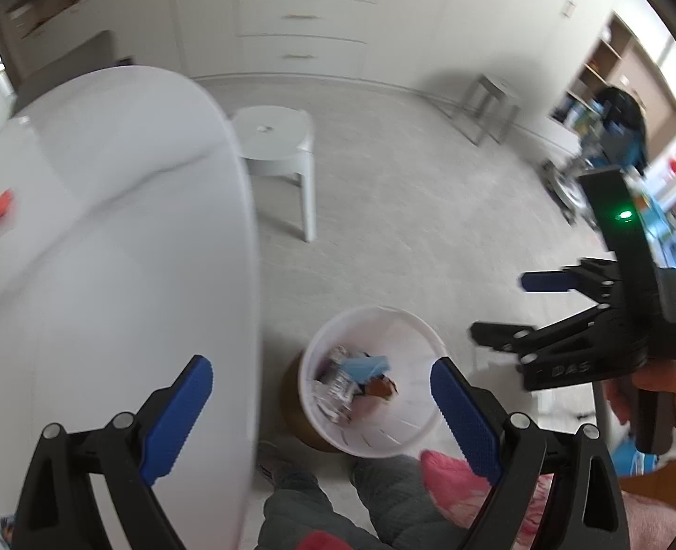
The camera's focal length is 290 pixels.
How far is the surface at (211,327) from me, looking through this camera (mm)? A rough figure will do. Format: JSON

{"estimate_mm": 206}

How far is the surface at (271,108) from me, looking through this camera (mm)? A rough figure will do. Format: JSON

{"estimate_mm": 784}

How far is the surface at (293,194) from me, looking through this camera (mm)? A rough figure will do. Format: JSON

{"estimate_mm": 1166}

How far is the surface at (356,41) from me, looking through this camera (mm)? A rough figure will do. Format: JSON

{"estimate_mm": 1332}

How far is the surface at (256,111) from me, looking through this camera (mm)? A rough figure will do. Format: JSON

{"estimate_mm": 771}

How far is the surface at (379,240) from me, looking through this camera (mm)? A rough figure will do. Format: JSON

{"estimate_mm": 1131}

